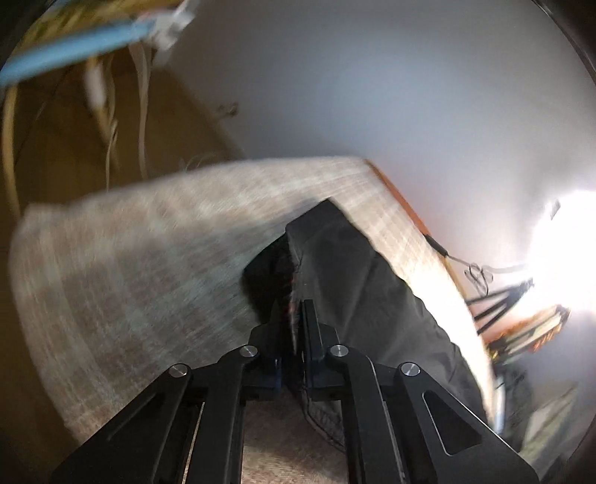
Operator: Would you say point (261, 223) lies more than 10 centimeters from where the camera is? Reply YES or NO.
Robot: YES.
Operator: Can you estimate how far point (357, 361) is from point (402, 305) in cm? No need to be exact. Number only.
Robot: 16
Operator: Estimate how far from the lens point (220, 398) is. In cm, please. No need to be exact. Number only.
Robot: 5
Operator: Q: distance between point (272, 63) and point (408, 311) in cm? No need to be exact. Number only.
Robot: 75
Operator: Which one's nearer, point (357, 361) or point (408, 311)?
Robot: point (357, 361)
